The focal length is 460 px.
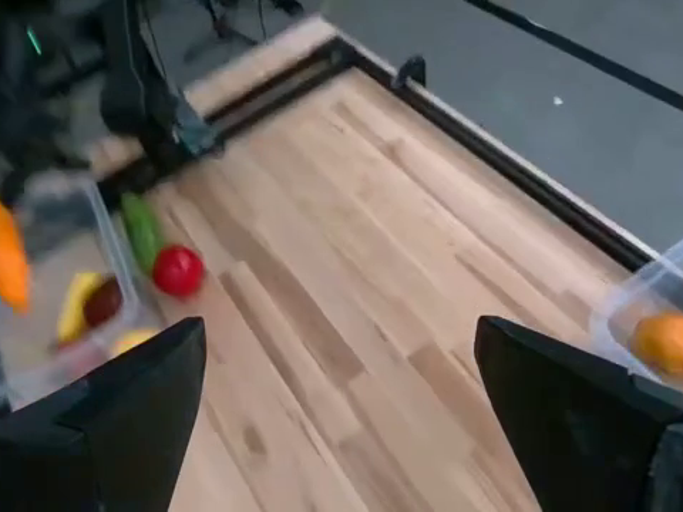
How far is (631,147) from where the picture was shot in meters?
1.777

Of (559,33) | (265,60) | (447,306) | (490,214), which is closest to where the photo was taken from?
(447,306)

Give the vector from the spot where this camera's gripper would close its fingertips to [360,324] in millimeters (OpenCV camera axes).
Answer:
(21, 67, 467)

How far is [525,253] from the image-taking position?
60.0 centimetres

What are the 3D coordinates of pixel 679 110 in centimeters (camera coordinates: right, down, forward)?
(127.8, -55.4, 184.0)

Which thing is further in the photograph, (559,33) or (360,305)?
(559,33)

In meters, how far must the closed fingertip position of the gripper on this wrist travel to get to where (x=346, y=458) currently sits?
0.436

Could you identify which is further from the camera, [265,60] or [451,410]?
[265,60]

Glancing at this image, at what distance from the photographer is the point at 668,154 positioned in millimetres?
1738

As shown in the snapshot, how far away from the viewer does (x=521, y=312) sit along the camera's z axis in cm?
56.1

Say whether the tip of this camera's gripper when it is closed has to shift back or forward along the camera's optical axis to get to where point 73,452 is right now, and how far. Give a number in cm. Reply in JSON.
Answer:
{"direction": "back", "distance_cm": 5.7}

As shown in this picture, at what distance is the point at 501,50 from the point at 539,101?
0.366m

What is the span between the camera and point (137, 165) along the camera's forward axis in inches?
29.72

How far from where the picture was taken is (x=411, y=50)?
2231mm

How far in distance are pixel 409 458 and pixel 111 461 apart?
0.478 meters

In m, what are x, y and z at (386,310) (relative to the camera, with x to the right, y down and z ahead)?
(0.055, 0.069, 0.582)

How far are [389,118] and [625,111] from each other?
1.551m

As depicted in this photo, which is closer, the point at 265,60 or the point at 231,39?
the point at 265,60

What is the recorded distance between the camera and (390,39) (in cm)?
229.8

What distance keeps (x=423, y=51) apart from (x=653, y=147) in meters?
1.046

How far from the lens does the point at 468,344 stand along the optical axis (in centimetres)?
54.7

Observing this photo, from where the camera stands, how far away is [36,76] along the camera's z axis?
442 mm

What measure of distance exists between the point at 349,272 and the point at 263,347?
0.489ft

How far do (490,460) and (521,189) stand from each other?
14.08 inches

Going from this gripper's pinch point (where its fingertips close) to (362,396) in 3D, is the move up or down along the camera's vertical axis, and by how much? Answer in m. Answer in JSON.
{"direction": "down", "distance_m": 0.142}

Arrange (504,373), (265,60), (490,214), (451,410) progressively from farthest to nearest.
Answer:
(265,60), (490,214), (451,410), (504,373)

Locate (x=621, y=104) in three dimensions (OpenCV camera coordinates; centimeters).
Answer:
(109.6, -59.6, 189.1)
